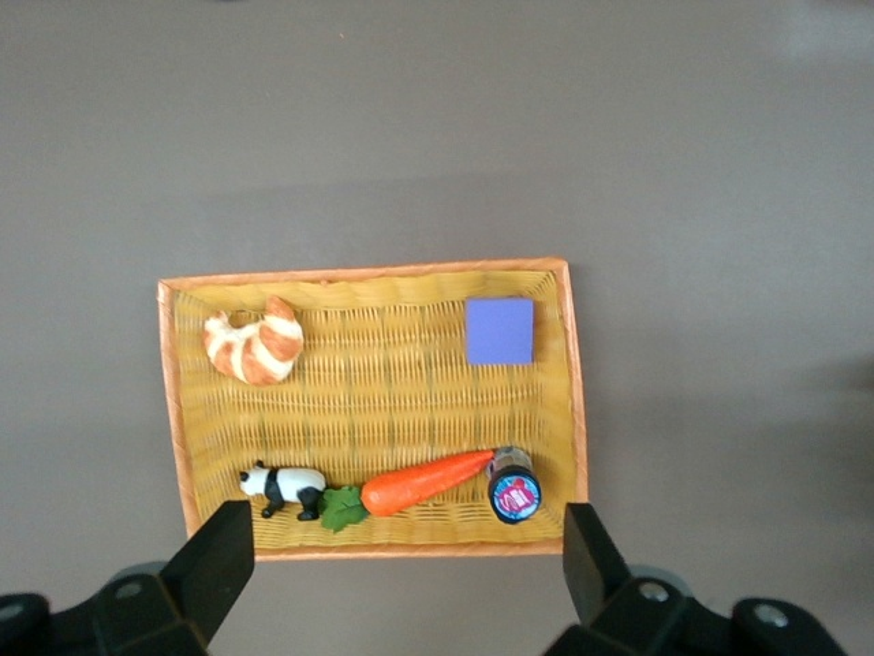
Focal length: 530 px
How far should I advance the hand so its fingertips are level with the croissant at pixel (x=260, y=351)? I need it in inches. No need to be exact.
Close to 14 inches.
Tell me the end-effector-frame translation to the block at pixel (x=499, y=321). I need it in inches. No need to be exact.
Move the gripper 2 inches to the right, 2 inches up and 13 inches forward.
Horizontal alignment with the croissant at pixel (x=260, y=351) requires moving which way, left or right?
The croissant at pixel (x=260, y=351)? left.
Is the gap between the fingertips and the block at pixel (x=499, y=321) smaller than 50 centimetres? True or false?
true
